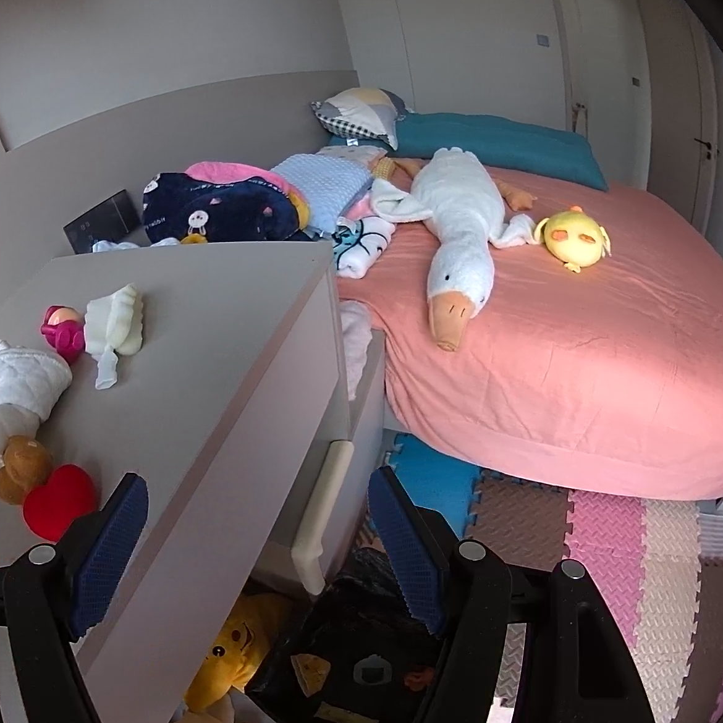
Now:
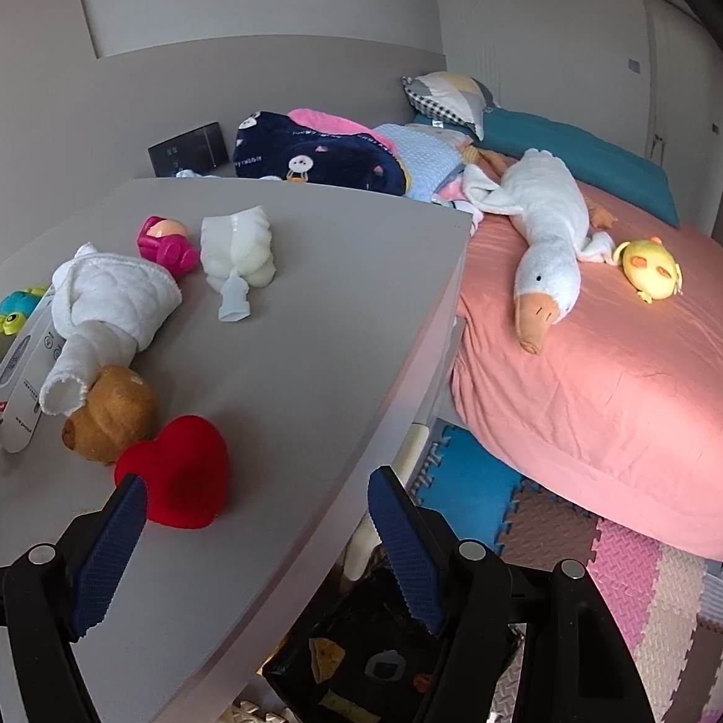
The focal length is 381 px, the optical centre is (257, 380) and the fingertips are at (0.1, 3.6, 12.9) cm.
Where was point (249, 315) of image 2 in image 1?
[117, 381]
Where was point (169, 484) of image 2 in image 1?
[52, 513]
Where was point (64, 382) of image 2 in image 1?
out of view
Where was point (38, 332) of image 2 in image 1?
out of view
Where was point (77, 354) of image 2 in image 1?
out of view
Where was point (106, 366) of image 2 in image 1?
[13, 436]
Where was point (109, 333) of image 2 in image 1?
[15, 412]
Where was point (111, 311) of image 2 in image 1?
[14, 396]
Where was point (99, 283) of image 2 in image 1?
[5, 375]
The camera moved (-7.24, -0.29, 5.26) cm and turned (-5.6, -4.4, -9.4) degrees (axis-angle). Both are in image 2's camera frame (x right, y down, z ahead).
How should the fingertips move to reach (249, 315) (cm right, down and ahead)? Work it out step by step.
Match in image 1: (117, 381)
Lens distortion: too large to triangulate
Depth by eye: about 22.5 cm
Right of the camera = (x - centre x) * depth / focal length = (249 - 257) * 22.5 / 381 = -0.5 cm
Down from the camera = (y - centre y) * depth / focal length = (315 - 380) * 22.5 / 381 = -3.8 cm
Offset = (right, down, depth) - fingertips = (-0.5, -3.8, 22.5) - (0.1, 3.6, 12.9) = (-0.6, -7.4, 9.6) cm
Between the fingers? no
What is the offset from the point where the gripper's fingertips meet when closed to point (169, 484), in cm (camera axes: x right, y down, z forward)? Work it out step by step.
Match in image 1: (52, 513)
Lens distortion: too large to triangulate
Depth by eye: about 13.5 cm
Right of the camera: about -3.3 cm
Down from the camera: about 3.9 cm
Offset = (right, down, depth) - fingertips = (-3.3, 3.9, 13.5) - (0.1, 3.6, 12.9) = (-3.4, 0.3, 0.6) cm
Between the fingers? maybe
